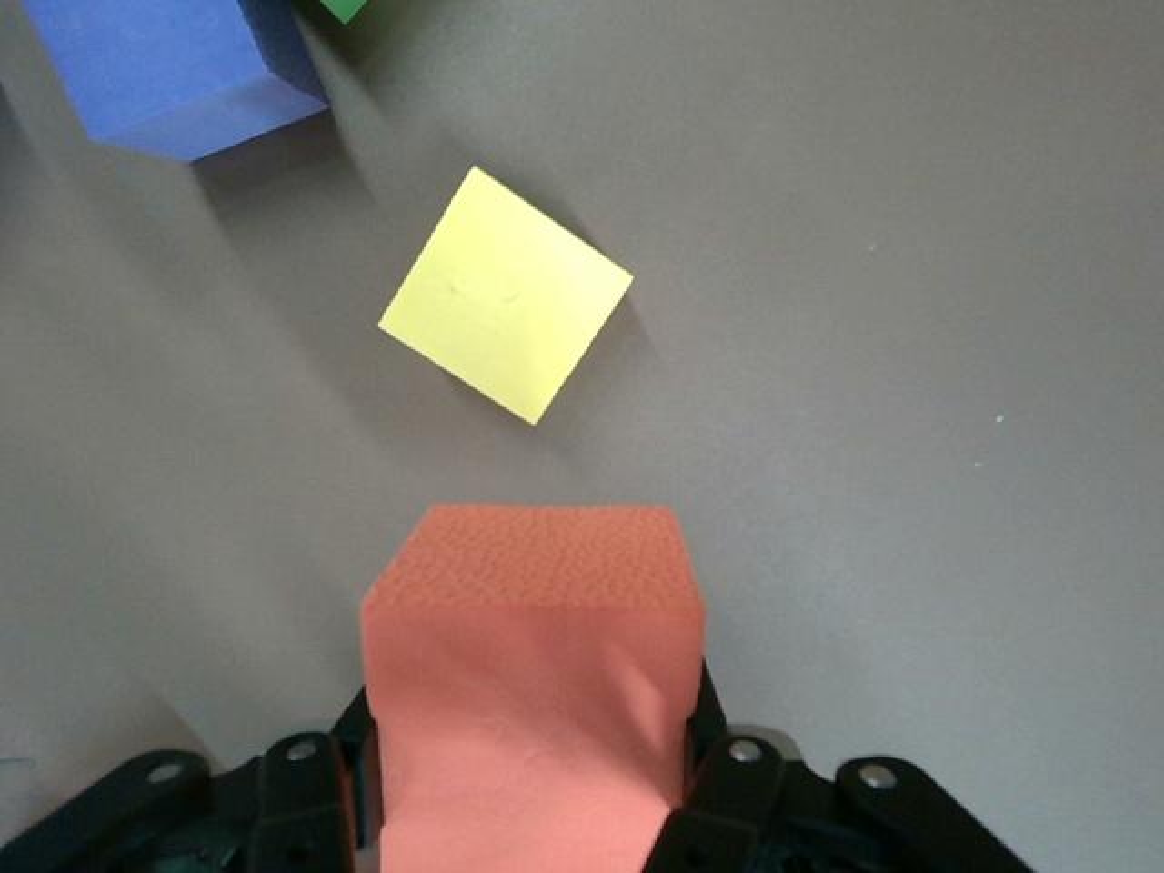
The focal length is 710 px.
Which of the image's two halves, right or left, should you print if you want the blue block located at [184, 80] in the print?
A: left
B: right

A: left

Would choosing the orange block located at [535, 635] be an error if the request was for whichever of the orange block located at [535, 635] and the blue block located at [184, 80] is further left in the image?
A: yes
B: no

A: yes

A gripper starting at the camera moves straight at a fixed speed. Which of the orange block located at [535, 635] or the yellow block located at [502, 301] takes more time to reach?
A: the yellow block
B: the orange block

A: the yellow block

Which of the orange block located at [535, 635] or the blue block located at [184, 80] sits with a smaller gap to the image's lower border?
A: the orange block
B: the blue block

A: the orange block

